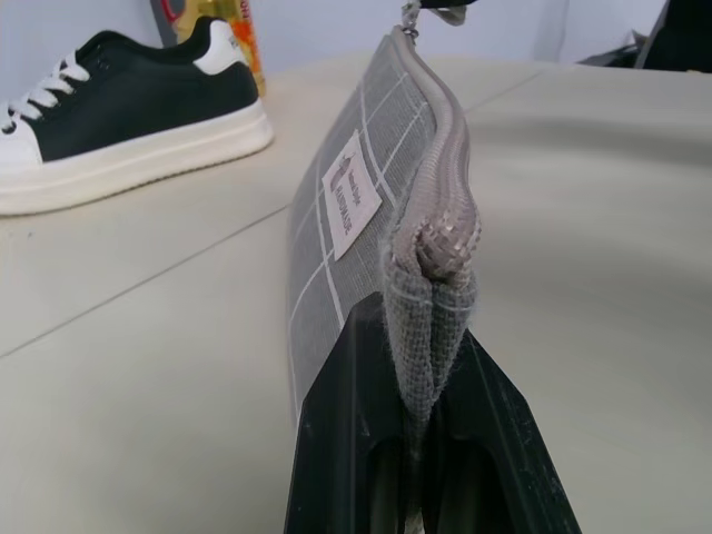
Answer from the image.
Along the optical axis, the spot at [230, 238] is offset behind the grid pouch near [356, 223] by fifteen centimetres.
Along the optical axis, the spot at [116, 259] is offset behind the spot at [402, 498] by twenty-one centimetres.
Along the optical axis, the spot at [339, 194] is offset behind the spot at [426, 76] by two centimetres.
